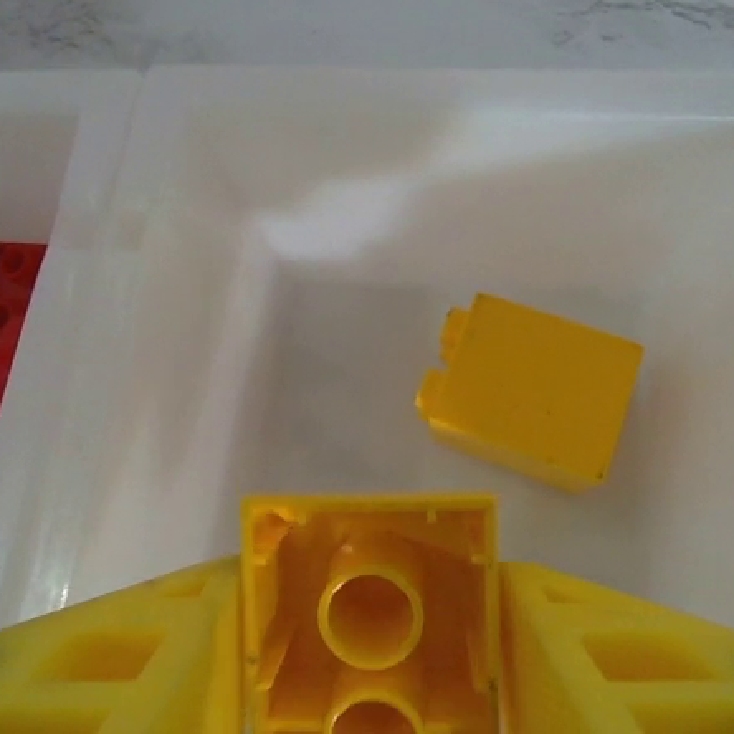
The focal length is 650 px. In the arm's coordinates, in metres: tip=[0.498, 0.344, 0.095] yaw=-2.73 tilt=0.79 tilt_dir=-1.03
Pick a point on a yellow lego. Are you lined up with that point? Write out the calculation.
Yellow lego: at (369, 619)
Going straight down, the gripper lands at: (375, 593)
Error right in the image ≈ 0.000 m
Error up in the image ≈ -0.003 m
Image right, in the arm's axes = (cos(yaw), sin(yaw)) = (cos(-2.73), sin(-2.73)) = (-0.916, -0.400)
Image up, in the arm's axes = (-sin(yaw), cos(yaw)) = (0.400, -0.916)
Move = error right × image right + error up × image up = 0.000 × (-0.916, -0.400) + (-0.003) × (0.400, -0.916) = (-0.001, 0.003) m
Target = tip + move = (0.498, 0.344) + (-0.001, 0.003) = (0.497, 0.347) m
Length of the move = √((-0.001)² + 0.003²) = 0.003 m
Lined up (within 0.02 m)? 0.003 < 0.02, so yes
